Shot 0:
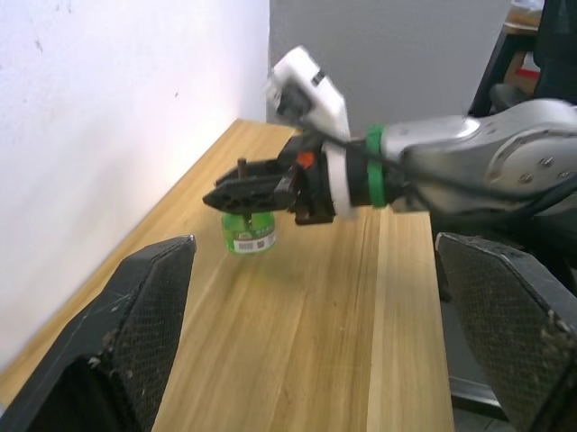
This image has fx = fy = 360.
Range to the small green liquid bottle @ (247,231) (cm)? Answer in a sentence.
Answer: Its depth is about 27.3 centimeters.
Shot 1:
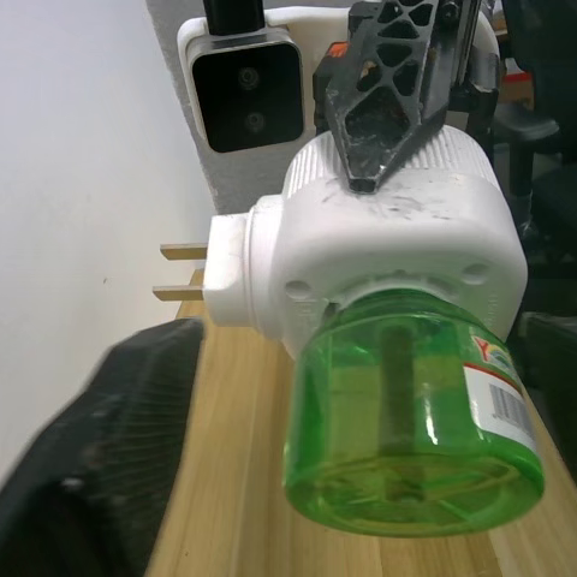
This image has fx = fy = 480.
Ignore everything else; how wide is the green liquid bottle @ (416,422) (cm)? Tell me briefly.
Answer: 3.8 centimeters or so.
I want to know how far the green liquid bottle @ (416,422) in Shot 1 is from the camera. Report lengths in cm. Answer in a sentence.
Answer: That's 6.7 centimeters.
